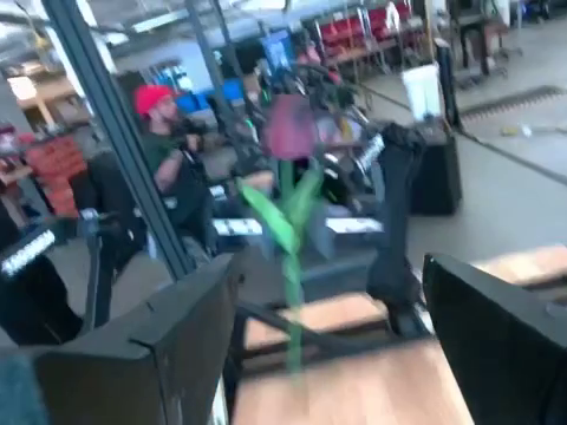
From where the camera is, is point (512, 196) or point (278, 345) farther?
point (512, 196)

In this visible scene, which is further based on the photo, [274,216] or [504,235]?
[504,235]

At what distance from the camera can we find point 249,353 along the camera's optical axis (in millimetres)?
854

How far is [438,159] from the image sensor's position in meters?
2.593

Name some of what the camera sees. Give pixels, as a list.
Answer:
- held maroon tulip (293, 128)

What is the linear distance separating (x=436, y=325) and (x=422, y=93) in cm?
484.6

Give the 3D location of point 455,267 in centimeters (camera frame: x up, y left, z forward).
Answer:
(-1.3, -4.2, 9.4)

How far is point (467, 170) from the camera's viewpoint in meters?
3.391

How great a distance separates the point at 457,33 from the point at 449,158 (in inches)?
135.74

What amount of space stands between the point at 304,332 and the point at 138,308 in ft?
2.463

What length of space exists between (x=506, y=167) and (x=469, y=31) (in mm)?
2855

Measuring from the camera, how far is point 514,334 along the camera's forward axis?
2.75 inches

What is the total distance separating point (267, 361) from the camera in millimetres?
820

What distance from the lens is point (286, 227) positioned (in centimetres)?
41.1

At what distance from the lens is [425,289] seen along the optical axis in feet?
0.345

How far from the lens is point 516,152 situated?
11.121ft

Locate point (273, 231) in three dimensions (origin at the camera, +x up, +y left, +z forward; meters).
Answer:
(-0.021, 0.010, 0.410)

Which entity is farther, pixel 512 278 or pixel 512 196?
pixel 512 196
